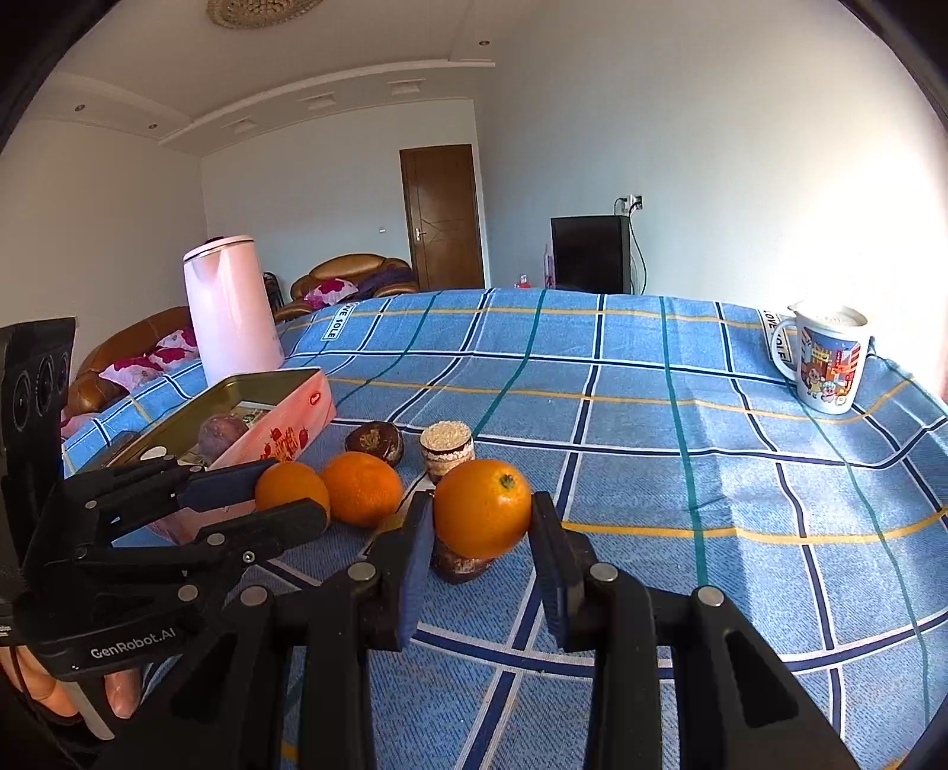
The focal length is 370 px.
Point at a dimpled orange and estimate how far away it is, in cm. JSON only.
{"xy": [483, 507], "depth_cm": 10.4}
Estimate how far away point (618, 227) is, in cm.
137.5
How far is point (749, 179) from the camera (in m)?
0.77
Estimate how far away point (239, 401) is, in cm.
35.9
